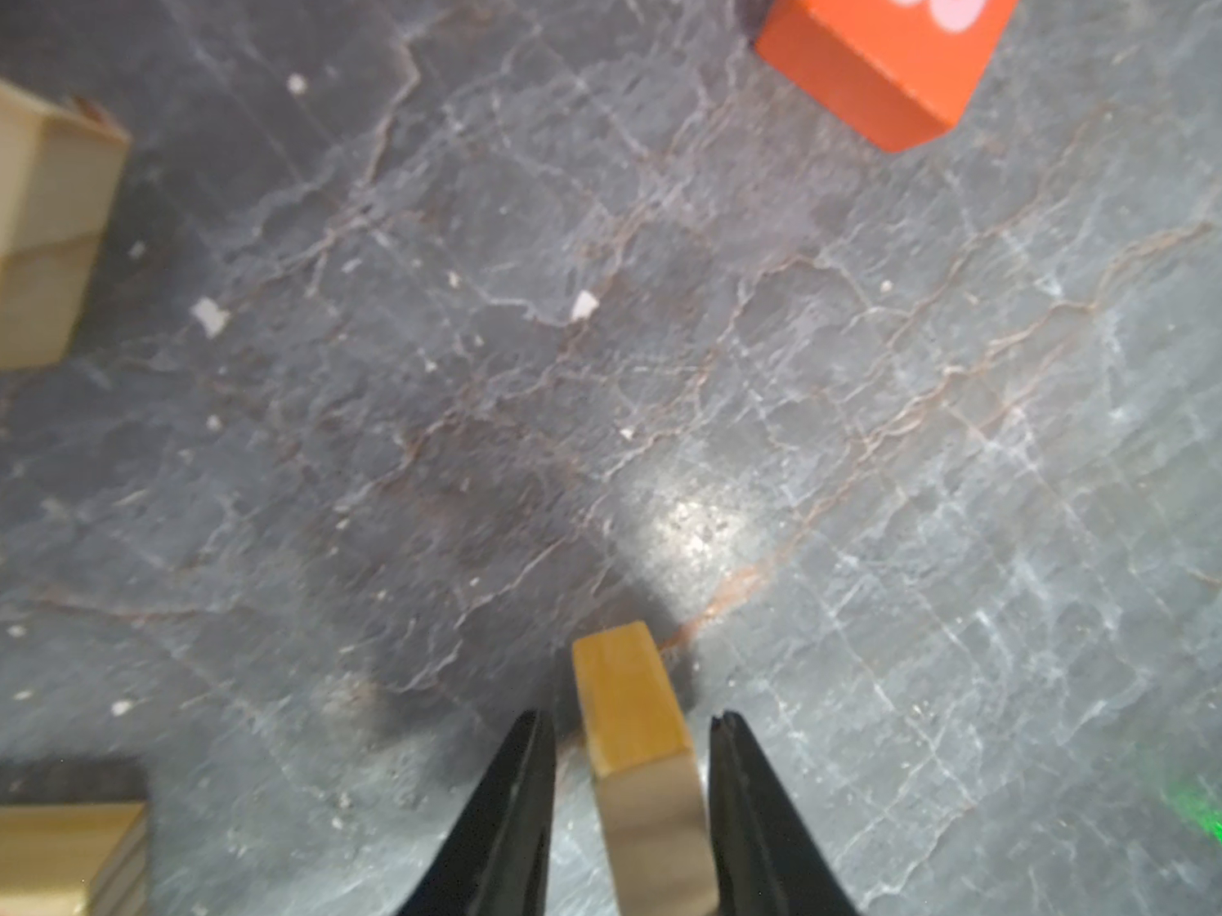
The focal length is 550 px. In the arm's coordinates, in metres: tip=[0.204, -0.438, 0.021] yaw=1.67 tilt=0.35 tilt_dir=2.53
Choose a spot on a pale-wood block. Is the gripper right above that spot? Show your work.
Pale-wood block: at (625, 679)
Spot straight below the gripper: (627, 744)
Gap right in the picture ≈ -0.002 m
Gap up in the picture ≈ 0.014 m
Picture right, in the arm's axes = (cos(yaw), sin(yaw)) = (cos(1.67), sin(1.67)) = (-0.099, 0.995)
Picture up, in the arm's axes = (-sin(yaw), cos(yaw)) = (-0.995, -0.099)
Move = gap right * picture right + gap up * picture up = -0.002 * (-0.099, 0.995) + 0.014 * (-0.995, -0.099) = (-0.014, -0.003) m
New position = tip + move = (0.204, -0.438) + (-0.014, -0.003) = (0.190, -0.441) m
Length of the move = sqrt((-0.014)^2 + (-0.003)^2) = 0.014 m
Lined up (within 0.02 m)? 0.014 < 0.02, so yes
